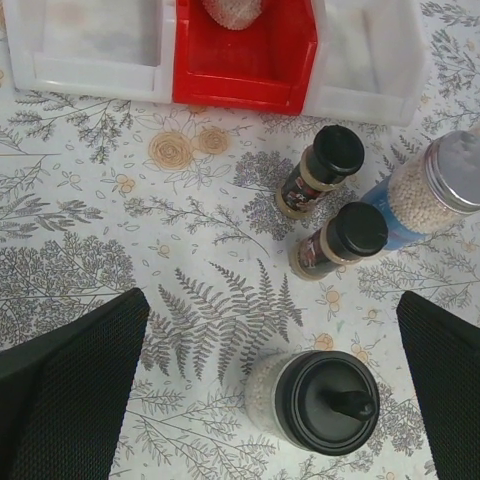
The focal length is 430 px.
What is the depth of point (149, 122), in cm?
39.2
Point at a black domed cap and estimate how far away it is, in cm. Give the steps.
Location: (338, 145)
Endpoints: (332, 182), (343, 127)
Size in the image = √((343 − 332)² + (182 − 127)²) = 56 px
Actual size ≈ 4.2 cm
Distance from the camera = focal length × actual size / size in the image = 430 × 4.2 / 56 = 32.2 cm
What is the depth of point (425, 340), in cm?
12.4
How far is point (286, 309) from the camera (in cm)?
38.2
